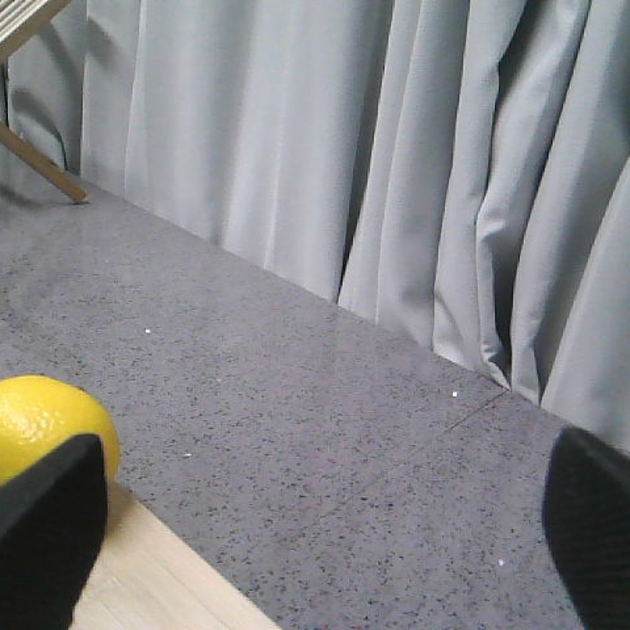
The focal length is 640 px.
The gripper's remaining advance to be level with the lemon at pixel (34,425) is 6.3 inches.
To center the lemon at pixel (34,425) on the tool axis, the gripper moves 5.4 inches left and 3.4 inches down.
